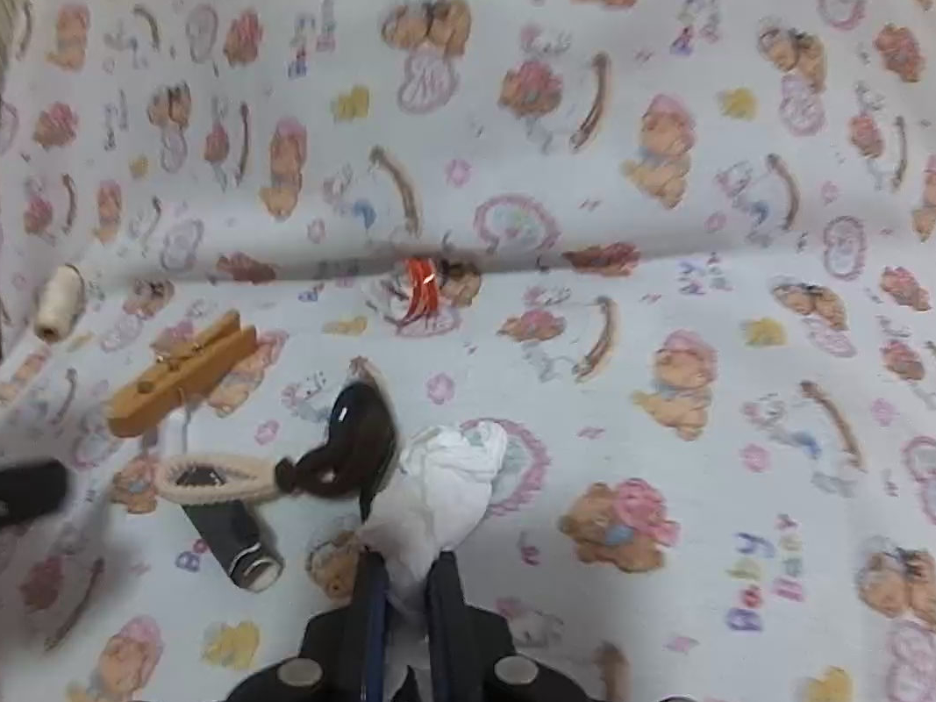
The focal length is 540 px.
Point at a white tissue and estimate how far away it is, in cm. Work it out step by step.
Position in the image: (435, 500)
Edges: (386, 486), (470, 532)
Span in the image = √((470 − 386)² + (532 − 486)²) = 96 px
Real span ≈ 2.5 cm
Depth = focal length × real span ÷ span in the image = 540 × 2.5 ÷ 96 = 14.1 cm
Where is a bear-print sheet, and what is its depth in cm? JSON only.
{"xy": [654, 84], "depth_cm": 16.4}
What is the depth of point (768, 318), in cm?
17.6
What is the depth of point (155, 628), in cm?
14.9
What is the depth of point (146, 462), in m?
0.194
